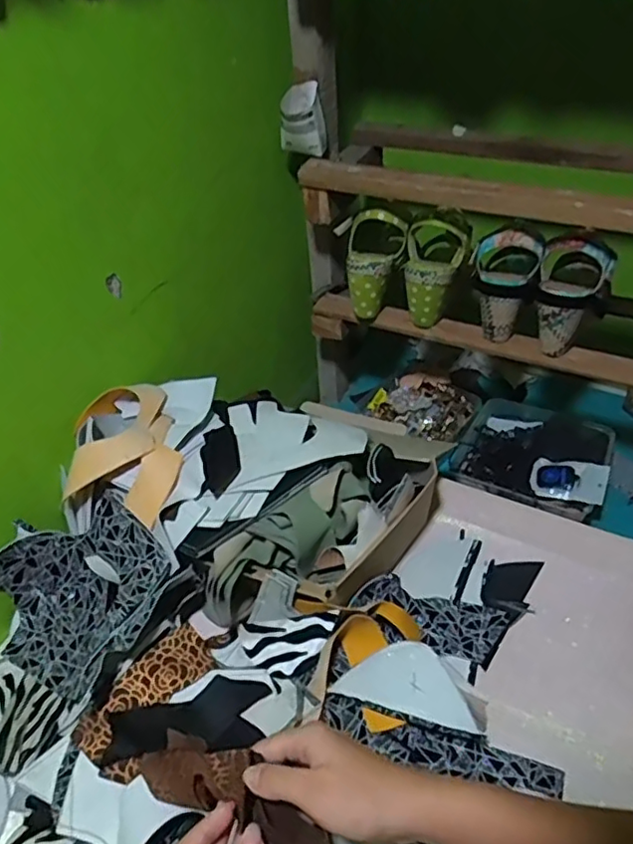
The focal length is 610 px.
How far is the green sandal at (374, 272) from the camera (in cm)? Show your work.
Edge pixels: (383, 209), (360, 321)
Physical size ≈ 15.5 cm
Size in pixels = √((383 − 360)² + (321 − 209)²) = 114 px
Depth = focal length × physical size ÷ size in pixels = 610 × 15.5 ÷ 114 = 82.9 cm
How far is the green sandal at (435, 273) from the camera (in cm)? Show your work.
Edge pixels: (440, 220), (426, 329)
Physical size ≈ 14.5 cm
Size in pixels = √((440 − 426)² + (329 − 220)²) = 110 px
Depth = focal length × physical size ÷ size in pixels = 610 × 14.5 ÷ 110 = 80.4 cm
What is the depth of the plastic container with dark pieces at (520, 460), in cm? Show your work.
Edge pixels: (460, 438), (608, 486)
Physical size ≈ 22.9 cm
Size in pixels = √((608 − 460)² + (486 − 438)²) = 156 px
Depth = focal length × physical size ÷ size in pixels = 610 × 22.9 ÷ 156 = 89.5 cm
